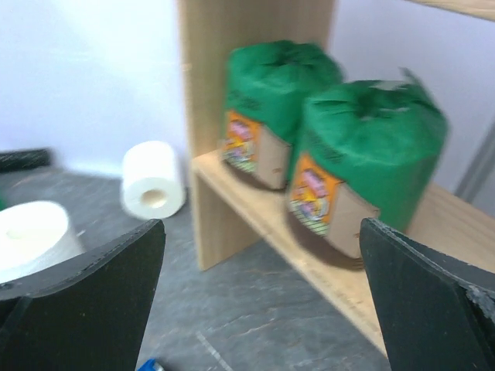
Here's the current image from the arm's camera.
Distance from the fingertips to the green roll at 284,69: 7 inches.
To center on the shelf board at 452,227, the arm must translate right.
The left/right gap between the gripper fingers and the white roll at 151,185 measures 7 inches left.
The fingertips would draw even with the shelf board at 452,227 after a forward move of 4 inches.
